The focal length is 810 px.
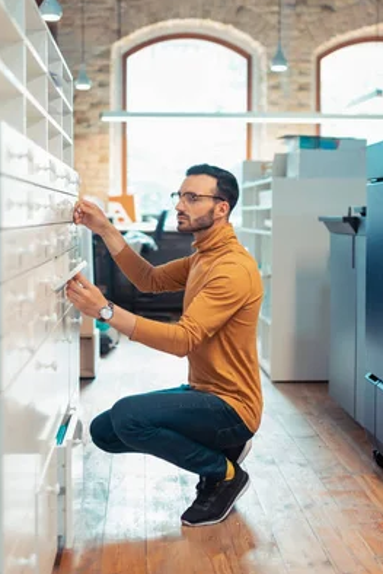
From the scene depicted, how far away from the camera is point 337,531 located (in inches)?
118

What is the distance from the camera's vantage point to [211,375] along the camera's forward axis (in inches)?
121

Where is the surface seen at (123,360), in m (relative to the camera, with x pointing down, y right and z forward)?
(0.57, -0.53, 6.27)

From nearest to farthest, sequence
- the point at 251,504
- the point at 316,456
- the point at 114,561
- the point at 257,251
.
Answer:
the point at 114,561
the point at 251,504
the point at 316,456
the point at 257,251

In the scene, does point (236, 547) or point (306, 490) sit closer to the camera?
point (236, 547)

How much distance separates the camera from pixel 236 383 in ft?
10.0

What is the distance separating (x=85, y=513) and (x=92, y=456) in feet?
2.44

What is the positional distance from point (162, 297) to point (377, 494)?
577 cm

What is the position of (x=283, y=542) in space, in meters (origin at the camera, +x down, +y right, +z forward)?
(0.89, 0.32, 2.88)

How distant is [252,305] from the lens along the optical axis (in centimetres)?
304

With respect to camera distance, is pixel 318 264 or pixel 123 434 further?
pixel 318 264

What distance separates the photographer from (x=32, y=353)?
205 centimetres

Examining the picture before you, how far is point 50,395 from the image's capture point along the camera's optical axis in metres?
2.46

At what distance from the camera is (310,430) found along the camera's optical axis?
14.2 feet

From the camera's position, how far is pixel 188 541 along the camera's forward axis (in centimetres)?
289

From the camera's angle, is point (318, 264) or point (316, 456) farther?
point (318, 264)

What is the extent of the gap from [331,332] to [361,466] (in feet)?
3.66

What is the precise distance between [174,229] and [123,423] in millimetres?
6568

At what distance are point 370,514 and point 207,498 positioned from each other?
631mm

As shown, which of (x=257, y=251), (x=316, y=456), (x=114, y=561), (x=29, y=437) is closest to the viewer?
(x=29, y=437)

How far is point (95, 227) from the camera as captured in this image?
3.09 m

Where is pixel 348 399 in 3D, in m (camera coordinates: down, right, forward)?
(0.59, 0.82, 4.27)

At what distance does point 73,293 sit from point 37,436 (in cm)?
60
